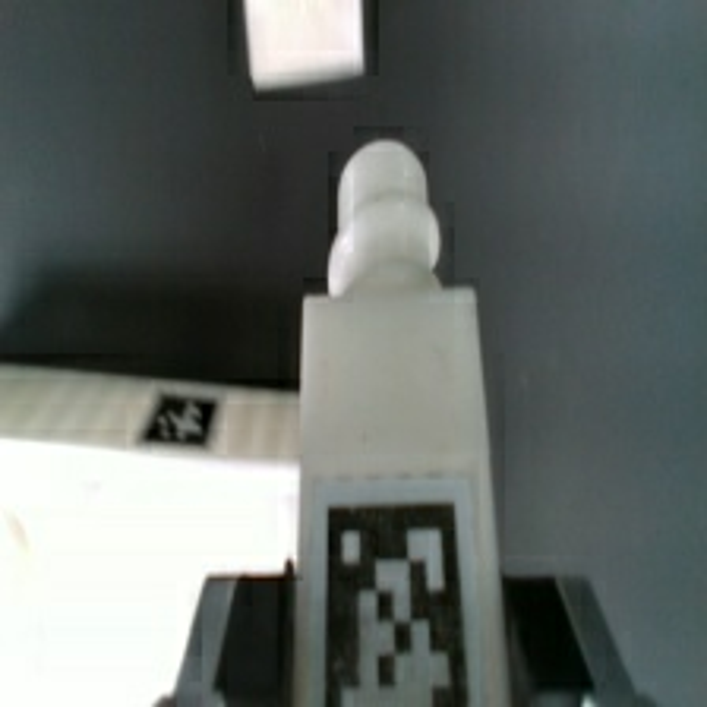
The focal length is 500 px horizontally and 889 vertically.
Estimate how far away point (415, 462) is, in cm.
7.6
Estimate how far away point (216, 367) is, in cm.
18.2
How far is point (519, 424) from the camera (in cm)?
19.7
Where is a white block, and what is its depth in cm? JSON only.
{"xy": [307, 39], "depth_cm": 12.8}
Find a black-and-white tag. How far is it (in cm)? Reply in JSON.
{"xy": [396, 607], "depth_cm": 7.2}
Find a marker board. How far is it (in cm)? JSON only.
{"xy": [96, 405], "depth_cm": 16.5}
